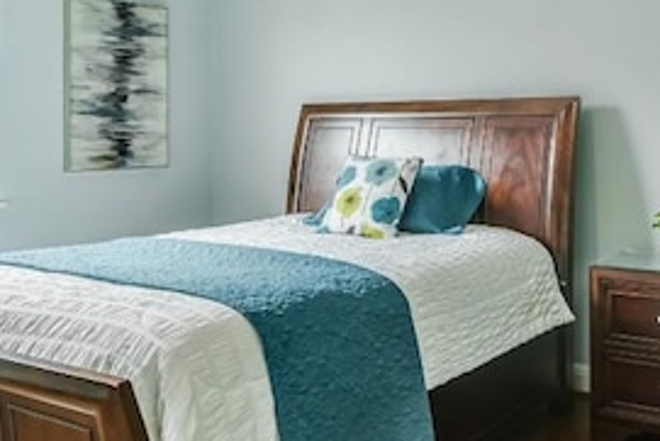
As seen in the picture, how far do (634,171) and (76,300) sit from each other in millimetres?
2248

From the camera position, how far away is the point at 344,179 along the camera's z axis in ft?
11.1

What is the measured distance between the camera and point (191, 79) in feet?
15.3

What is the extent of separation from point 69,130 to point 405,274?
2327mm

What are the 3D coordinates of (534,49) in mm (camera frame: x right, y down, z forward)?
(938, -781, 3396)

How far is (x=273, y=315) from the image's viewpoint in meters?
1.92

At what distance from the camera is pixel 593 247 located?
10.9 ft

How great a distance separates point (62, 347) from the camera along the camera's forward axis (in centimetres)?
185

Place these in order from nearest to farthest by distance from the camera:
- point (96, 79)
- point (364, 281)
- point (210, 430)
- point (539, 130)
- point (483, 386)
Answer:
point (210, 430), point (364, 281), point (483, 386), point (539, 130), point (96, 79)

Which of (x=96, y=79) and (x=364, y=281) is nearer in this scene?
(x=364, y=281)

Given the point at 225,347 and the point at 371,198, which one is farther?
the point at 371,198

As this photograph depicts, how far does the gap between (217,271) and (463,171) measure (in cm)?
138

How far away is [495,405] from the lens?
2835 mm

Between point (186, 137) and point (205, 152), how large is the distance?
0.55 feet

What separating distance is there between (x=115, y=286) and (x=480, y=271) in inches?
46.6

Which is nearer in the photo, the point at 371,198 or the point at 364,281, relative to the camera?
the point at 364,281

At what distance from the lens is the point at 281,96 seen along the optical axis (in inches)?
175

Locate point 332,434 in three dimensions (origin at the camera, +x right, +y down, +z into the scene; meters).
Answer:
(0.02, 0.50, 1.94)

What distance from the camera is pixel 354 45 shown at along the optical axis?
4.07 meters

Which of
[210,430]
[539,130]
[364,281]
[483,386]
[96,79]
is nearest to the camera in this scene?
[210,430]

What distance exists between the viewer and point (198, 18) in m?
4.65

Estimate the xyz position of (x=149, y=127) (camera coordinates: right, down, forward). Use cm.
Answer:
(-96, -53, 445)

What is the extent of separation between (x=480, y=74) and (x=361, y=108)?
649 mm
